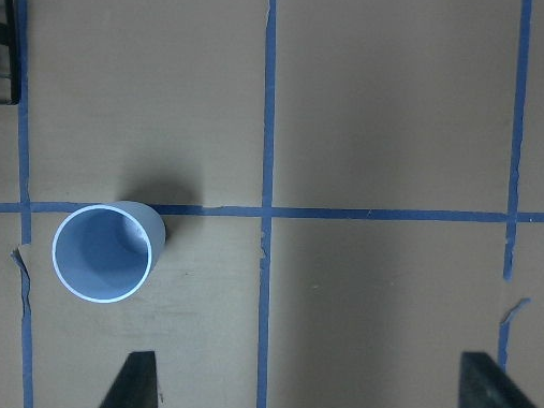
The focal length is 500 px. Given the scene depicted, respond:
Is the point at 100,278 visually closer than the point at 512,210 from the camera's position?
Yes

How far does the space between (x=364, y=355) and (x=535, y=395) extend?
17.8 cm

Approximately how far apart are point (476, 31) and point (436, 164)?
0.13 meters

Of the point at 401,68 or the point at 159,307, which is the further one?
the point at 159,307

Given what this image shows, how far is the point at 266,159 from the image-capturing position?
48.3 cm

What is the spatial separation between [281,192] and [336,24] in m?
0.17

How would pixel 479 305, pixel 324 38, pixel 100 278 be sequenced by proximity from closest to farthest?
pixel 100 278, pixel 324 38, pixel 479 305

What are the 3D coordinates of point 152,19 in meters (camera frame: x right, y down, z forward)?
(-0.114, -0.176, 0.466)

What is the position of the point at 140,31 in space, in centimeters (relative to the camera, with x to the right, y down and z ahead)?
(-12.6, -16.5, 46.8)

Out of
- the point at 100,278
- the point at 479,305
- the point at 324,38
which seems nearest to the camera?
the point at 100,278

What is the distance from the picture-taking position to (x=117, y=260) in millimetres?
471

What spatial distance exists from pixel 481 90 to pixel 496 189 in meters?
0.10

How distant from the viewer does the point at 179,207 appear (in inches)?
19.28

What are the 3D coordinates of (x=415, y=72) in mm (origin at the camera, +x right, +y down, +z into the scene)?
(137, -126, 470)

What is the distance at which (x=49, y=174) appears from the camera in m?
0.49

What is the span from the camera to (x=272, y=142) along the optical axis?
480 mm

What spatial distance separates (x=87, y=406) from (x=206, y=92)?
34.2 centimetres

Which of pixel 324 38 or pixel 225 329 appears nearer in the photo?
pixel 324 38

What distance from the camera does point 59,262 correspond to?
1.307ft

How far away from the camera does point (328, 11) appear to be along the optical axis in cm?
46.4

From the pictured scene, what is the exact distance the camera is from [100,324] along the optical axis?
1.660 feet

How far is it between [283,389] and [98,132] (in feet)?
1.04

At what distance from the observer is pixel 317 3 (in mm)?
463
